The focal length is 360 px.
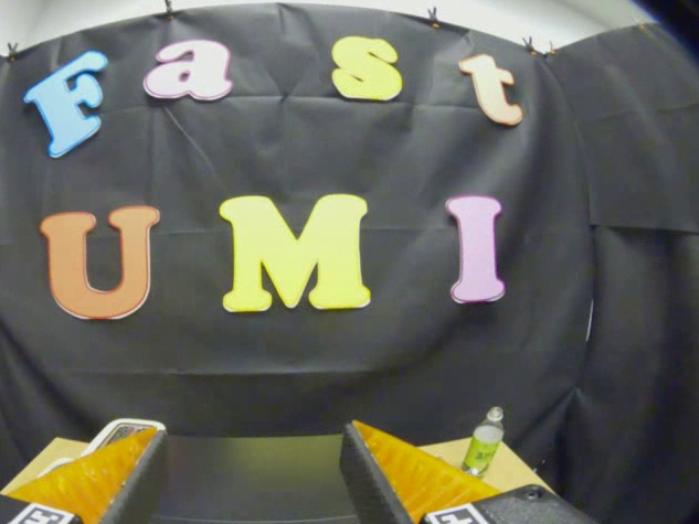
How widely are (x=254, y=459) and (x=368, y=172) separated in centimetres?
75.8

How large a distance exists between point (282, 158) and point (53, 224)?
24.13 inches

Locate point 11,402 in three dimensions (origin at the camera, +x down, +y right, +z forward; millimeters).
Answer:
(425, -881, 548)

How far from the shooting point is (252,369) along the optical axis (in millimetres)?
761

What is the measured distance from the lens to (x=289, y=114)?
830 mm

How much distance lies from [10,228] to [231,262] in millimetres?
628

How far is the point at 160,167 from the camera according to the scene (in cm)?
74.8

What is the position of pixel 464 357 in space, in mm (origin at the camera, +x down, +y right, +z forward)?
(282, 324, 899)

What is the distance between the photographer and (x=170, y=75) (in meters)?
0.75

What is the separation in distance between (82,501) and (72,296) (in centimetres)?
83.8

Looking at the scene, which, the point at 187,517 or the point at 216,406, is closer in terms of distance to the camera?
the point at 187,517

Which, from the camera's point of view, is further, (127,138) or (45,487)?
(127,138)

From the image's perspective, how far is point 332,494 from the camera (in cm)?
34.7

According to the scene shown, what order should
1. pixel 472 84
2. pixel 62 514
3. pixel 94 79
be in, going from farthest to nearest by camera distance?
pixel 472 84 > pixel 94 79 > pixel 62 514

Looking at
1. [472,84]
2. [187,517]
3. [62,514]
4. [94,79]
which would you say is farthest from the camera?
[472,84]

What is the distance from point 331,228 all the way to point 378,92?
0.47 metres

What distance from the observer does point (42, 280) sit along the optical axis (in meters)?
0.64

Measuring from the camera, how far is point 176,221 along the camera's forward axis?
0.76 metres

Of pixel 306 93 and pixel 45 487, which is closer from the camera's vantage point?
pixel 45 487

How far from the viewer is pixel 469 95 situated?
928 mm

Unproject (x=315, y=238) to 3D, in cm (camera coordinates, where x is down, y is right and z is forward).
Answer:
(-6.2, -7.9, 83.3)

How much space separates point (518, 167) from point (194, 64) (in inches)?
37.62

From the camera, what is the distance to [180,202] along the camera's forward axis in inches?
29.96
